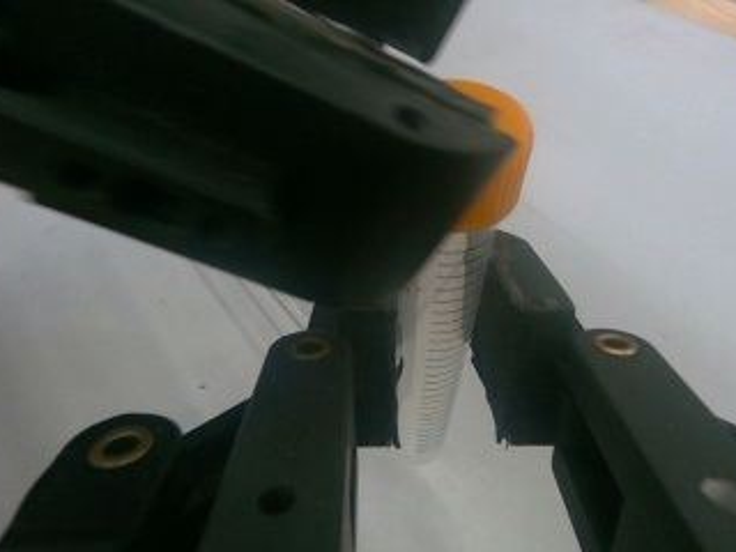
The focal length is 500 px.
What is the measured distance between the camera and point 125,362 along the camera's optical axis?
0.197 m

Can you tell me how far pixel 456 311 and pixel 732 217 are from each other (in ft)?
0.702

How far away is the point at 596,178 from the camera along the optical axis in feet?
0.814

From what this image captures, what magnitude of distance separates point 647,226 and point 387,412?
0.201 m

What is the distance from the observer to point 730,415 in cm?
17.0

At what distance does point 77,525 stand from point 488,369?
0.063 meters

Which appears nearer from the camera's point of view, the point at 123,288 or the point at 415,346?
the point at 415,346

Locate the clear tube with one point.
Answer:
[442, 334]

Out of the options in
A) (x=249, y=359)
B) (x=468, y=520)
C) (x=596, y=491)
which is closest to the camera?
(x=596, y=491)

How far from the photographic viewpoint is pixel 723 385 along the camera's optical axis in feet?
0.581

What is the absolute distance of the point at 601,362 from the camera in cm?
6.7

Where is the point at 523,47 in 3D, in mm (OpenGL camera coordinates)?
(105, 154, -330)

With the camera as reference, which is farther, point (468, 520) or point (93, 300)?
point (93, 300)

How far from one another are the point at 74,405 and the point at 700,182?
0.970 feet

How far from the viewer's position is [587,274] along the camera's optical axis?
212 millimetres

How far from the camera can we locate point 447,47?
33.3 cm

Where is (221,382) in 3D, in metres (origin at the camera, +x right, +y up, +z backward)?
(-0.054, -0.040, -0.190)

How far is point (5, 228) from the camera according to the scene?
0.245 meters
